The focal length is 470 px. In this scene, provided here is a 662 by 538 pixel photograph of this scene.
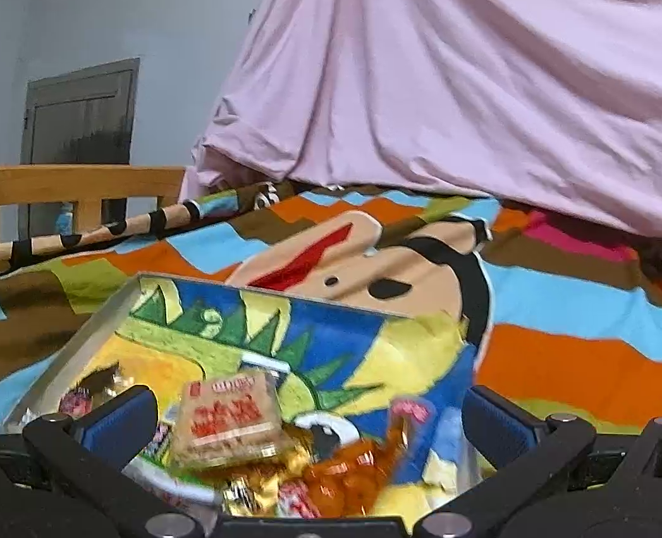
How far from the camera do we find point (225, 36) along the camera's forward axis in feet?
4.037

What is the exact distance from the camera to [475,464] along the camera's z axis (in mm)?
312

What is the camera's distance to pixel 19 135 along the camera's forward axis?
1.896m

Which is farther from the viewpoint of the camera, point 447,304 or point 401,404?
point 447,304

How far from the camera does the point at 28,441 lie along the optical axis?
7.2cm

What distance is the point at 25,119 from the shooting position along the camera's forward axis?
1.862m

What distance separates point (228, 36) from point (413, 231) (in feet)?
3.244

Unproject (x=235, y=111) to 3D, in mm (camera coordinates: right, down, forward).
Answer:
(-180, -302, 857)

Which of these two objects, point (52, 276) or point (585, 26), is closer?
point (52, 276)

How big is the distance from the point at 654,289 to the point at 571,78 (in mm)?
308

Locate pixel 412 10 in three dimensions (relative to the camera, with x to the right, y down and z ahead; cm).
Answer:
(16.0, -49.4, 80.2)

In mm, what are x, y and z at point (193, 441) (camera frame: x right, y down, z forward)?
(-90, 114, 289)

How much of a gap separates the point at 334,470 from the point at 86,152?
1709mm

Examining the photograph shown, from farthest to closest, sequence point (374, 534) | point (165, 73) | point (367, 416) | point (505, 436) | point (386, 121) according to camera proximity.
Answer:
point (165, 73) → point (386, 121) → point (367, 416) → point (505, 436) → point (374, 534)

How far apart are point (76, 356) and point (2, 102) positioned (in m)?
2.234

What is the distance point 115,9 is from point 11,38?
898 millimetres

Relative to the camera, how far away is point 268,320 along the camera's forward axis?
477 millimetres

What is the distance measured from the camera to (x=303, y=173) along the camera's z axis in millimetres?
869

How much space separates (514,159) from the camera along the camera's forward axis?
62.2cm

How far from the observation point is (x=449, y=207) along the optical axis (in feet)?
1.991

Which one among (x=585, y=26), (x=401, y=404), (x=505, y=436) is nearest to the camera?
(x=505, y=436)

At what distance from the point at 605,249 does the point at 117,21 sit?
1.733 meters

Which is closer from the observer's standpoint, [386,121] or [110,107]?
[386,121]
